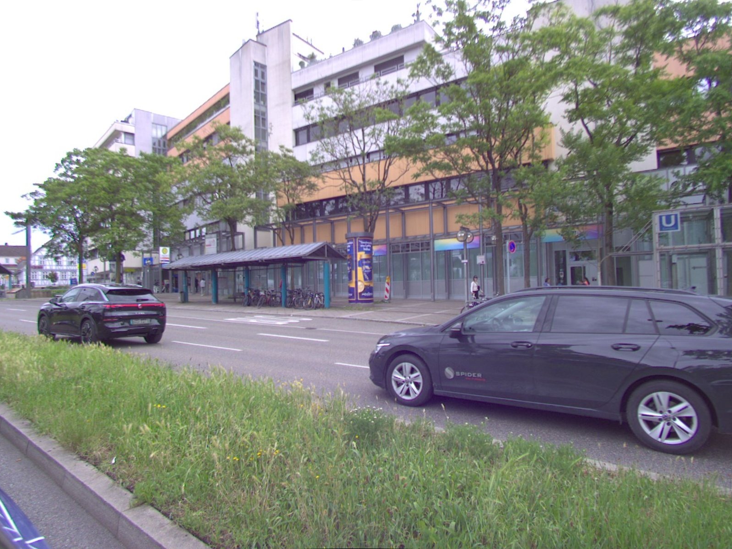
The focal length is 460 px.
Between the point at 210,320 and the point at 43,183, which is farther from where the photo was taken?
the point at 43,183

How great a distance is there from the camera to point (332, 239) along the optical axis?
122 ft

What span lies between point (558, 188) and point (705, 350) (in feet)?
42.9

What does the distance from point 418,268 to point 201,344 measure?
22.8 metres

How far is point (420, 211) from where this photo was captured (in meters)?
32.7

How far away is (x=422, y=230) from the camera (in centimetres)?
3293

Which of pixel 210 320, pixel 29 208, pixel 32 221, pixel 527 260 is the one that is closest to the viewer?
pixel 210 320

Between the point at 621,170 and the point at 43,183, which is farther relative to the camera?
the point at 43,183

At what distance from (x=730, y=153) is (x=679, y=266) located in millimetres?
3780

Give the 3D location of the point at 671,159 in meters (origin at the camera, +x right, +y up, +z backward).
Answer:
(19.89, 7.30, -30.01)

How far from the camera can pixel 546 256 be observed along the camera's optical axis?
2818 cm

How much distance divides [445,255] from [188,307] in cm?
1773

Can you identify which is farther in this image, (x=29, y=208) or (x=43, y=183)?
(x=43, y=183)

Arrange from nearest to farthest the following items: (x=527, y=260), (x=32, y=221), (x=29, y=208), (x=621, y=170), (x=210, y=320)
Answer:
(x=621, y=170) < (x=210, y=320) < (x=527, y=260) < (x=29, y=208) < (x=32, y=221)

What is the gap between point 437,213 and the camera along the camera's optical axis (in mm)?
32222

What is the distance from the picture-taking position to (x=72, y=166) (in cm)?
3874

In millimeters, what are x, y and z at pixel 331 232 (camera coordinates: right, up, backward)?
(-2772, 3375, -37318)

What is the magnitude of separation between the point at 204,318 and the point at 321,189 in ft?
60.6

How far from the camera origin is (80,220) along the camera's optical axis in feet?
133

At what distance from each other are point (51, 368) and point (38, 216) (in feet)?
139

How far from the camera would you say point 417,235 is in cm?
3306

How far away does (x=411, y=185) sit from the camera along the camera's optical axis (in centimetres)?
3376

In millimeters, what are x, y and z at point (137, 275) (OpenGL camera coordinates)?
(-31039, -126, -61536)
